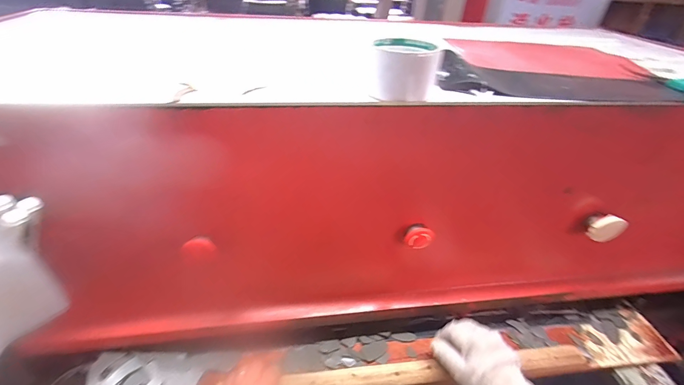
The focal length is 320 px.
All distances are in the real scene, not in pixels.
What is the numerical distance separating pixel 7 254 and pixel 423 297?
53.5 cm

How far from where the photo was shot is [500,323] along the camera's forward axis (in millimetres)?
597

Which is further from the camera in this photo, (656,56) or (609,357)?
(656,56)

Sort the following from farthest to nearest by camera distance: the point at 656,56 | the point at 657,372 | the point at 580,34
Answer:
1. the point at 580,34
2. the point at 656,56
3. the point at 657,372

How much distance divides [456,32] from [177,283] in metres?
0.902

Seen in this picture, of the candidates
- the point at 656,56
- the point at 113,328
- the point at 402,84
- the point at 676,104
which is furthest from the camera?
the point at 656,56

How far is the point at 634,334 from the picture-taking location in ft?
1.993

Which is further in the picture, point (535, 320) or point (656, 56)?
point (656, 56)

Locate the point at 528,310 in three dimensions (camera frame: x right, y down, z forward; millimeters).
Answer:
(363, 230, 621)

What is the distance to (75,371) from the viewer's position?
475 mm

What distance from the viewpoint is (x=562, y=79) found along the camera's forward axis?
0.459m

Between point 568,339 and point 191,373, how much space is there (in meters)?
0.655

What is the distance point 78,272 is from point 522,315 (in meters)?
0.732

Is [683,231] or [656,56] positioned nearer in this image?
[683,231]

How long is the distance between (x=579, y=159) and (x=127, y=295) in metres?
0.681

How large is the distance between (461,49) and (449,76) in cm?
25.5

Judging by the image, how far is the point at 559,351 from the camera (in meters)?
0.541

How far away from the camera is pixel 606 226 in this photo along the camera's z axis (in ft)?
1.561

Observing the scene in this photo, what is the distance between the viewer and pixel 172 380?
1.589ft

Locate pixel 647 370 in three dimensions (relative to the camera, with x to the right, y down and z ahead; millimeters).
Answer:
(545, 317, 568)

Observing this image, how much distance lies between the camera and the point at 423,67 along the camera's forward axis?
12.80 inches

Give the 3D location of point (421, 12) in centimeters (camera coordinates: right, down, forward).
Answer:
(52.5, -118.7, 210.9)

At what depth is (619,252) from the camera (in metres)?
0.601
